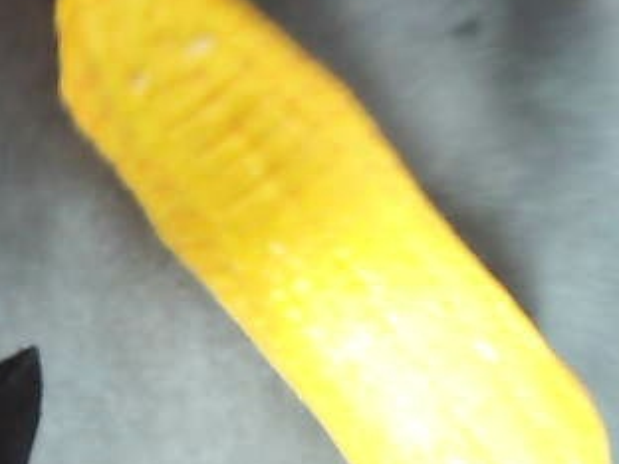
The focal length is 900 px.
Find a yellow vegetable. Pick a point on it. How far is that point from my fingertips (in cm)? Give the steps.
Where the fingertips would meet: at (348, 373), depth ≈ 13.3 cm
Yellow vegetable: at (250, 155), depth ≈ 13.6 cm
Forward = object depth − fingertip depth = 13.6 − 13.3 = 0.3 cm
Right of the fingertips ≈ -1.5 cm
Down from the fingertips ≈ -3.2 cm
Distance = √(forward² + right² + down²) = √(0.3² + (-1.5)² + (-3.2)²) = 3.5 cm
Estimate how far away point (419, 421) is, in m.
0.146
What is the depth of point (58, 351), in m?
0.162
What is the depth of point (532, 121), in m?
0.197
